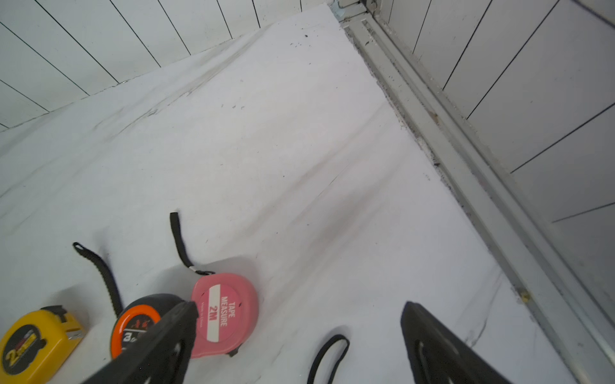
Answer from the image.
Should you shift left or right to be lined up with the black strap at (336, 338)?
Looks like right.
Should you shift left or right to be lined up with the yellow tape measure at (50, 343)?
Looks like left.
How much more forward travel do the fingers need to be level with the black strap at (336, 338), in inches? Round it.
2 inches ahead.
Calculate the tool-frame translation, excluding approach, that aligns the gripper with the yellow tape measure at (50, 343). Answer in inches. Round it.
It's 9 inches to the left and 4 inches down in the gripper's frame.
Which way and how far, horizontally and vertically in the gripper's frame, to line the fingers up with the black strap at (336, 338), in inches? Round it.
Aligning the claw with the black strap at (336, 338) in the end effector's frame takes 1 inch to the right and 4 inches down.
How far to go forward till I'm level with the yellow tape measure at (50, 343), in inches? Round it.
2 inches or so.
